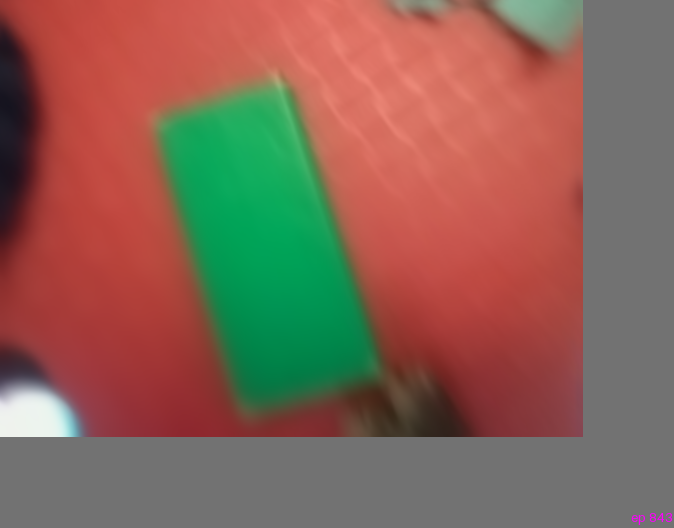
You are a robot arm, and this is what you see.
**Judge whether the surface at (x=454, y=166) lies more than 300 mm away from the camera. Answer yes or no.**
No.

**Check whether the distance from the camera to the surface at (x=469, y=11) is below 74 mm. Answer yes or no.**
No.

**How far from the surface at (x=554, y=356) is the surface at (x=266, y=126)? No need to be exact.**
83 mm.

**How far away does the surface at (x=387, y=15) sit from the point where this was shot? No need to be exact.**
161 mm.

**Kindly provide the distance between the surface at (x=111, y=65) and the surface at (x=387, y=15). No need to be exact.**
68 mm.

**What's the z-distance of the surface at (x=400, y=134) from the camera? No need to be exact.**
160 mm.

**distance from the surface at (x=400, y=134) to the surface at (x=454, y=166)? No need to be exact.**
15 mm.

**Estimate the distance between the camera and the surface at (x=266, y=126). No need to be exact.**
151 mm.

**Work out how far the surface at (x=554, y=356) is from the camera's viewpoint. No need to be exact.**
154 mm.

